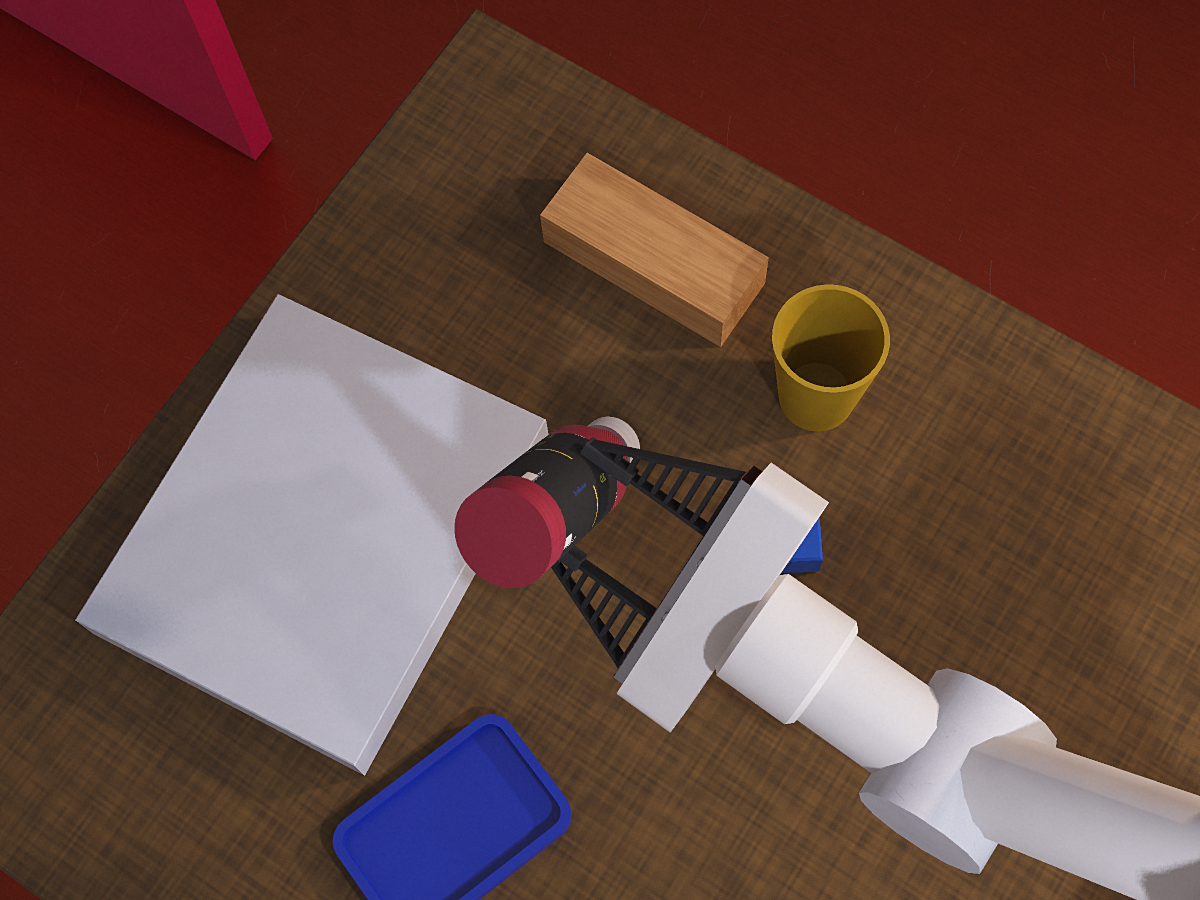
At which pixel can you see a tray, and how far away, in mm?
(455, 820), 944 mm

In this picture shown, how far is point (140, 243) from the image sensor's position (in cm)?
202.9

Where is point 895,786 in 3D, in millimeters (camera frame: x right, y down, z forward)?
(126, 143, 722)

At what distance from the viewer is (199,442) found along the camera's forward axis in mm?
990

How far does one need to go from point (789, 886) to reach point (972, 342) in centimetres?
34.6

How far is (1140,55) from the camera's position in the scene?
81.65 inches

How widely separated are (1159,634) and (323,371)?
0.51 m

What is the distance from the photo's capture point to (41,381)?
1.97 meters

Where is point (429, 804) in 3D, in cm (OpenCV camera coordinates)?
(-9.5, 19.9, 94.8)

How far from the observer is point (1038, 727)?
2.385 ft

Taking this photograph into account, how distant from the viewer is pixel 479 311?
1.05 m

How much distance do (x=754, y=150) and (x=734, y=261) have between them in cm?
106.3

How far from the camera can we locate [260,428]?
0.99 meters

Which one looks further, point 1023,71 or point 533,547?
point 1023,71

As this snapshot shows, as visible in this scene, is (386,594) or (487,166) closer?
(386,594)

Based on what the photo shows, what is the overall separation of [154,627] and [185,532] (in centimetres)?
5.7

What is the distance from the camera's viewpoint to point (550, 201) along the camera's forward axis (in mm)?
1035

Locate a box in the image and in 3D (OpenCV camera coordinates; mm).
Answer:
(311, 532), at (-165, 47, 970)

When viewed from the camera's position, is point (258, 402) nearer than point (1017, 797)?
No
